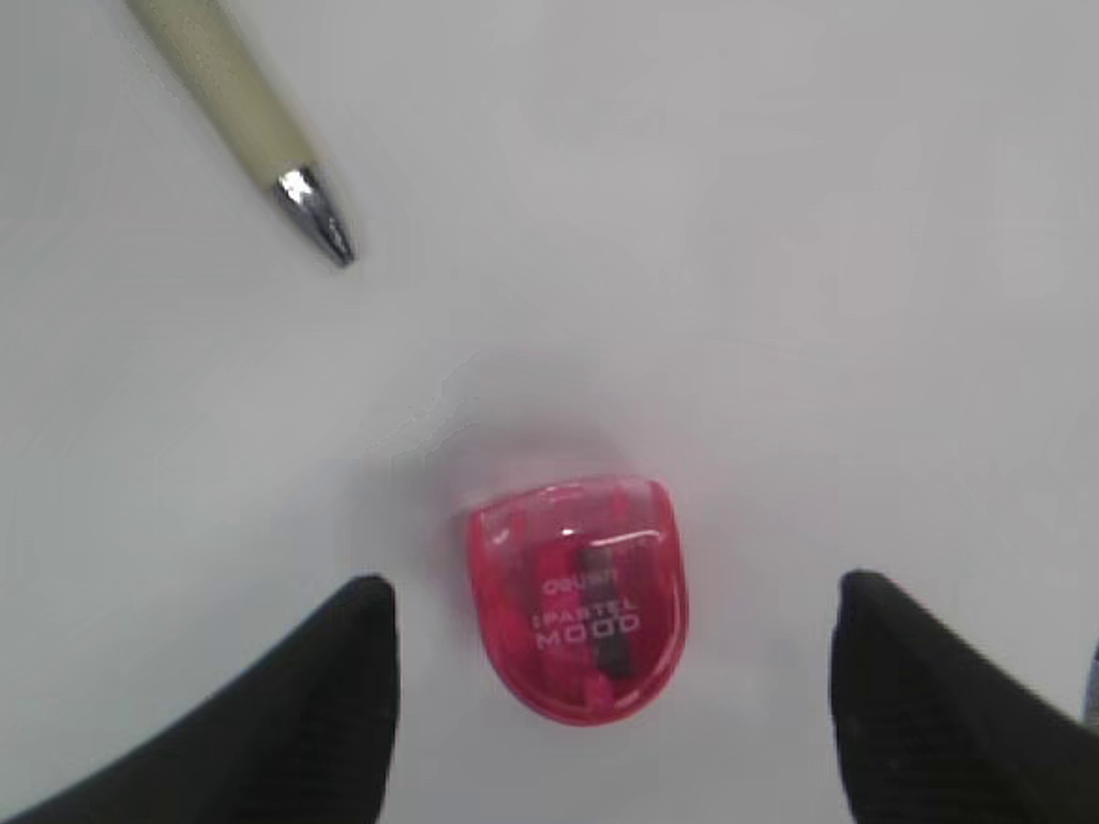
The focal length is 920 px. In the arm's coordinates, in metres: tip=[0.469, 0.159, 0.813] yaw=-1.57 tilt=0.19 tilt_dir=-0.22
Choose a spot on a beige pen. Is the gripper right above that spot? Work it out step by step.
Beige pen: pixel (180, 12)
Going straight down, the gripper lands at: (606, 557)
Error right in the image ≈ -0.064 m
Error up in the image ≈ 0.085 m
Image right, in the arm's axes = (cos(yaw), sin(yaw)) = (cos(-1.57), sin(-1.57)) = (0.001, -1.000)
Image up, in the arm's axes = (-sin(yaw), cos(yaw)) = (1.000, 0.001)
Move = error right × image right + error up × image up = -0.064 × (0.001, -1.000) + 0.085 × (1.000, 0.001) = (0.085, 0.064) m
New position = tip + move = (0.469, 0.159) + (0.085, 0.064) = (0.554, 0.223) m
Distance to move = √(0.085² + 0.064²) = 0.106 m
Lined up (within 0.02 m)? 0.106 ≥ 0.02, so no
